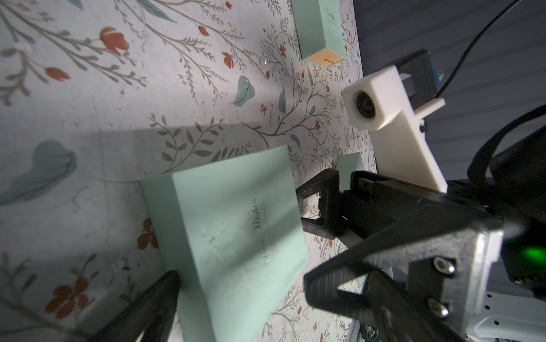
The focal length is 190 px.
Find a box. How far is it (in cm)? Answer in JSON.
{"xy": [224, 211], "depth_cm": 9.7}
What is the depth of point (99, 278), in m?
0.084
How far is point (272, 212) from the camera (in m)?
0.127
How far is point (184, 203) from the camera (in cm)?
8.1
